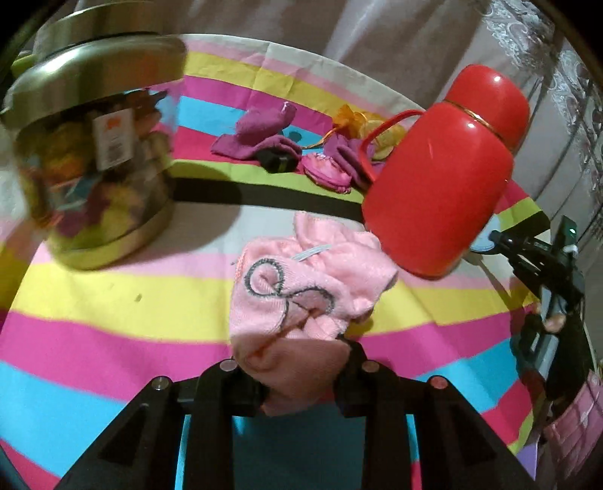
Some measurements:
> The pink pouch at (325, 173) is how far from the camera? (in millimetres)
Maybe 276 mm.
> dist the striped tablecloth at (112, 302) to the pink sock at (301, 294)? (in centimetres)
Best guess: 12 cm.
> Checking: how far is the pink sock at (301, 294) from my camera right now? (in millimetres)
Looks like 75 mm.
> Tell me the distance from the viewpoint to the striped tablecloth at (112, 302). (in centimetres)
About 11 cm.
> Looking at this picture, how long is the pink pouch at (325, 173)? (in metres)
Maybe 0.07 m.
